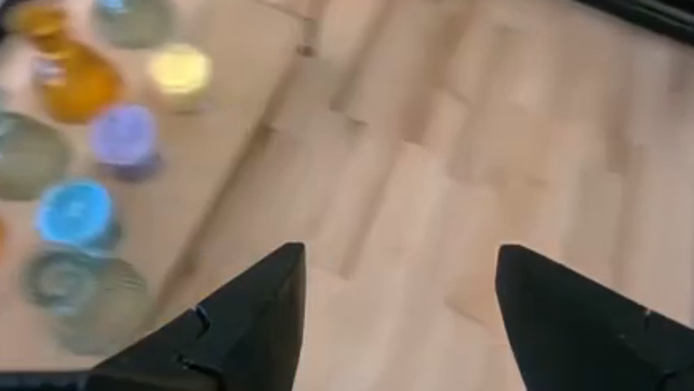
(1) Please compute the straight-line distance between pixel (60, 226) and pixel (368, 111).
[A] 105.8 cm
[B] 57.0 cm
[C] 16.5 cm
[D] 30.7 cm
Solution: D
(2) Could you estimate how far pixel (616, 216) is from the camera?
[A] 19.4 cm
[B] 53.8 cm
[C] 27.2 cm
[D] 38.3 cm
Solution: B
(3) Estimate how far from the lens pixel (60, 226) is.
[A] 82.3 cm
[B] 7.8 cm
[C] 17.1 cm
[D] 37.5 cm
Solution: D
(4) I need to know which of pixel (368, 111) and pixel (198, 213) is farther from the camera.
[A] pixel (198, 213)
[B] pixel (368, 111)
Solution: B
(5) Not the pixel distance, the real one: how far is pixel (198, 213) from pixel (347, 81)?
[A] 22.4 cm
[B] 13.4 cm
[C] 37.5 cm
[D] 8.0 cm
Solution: A
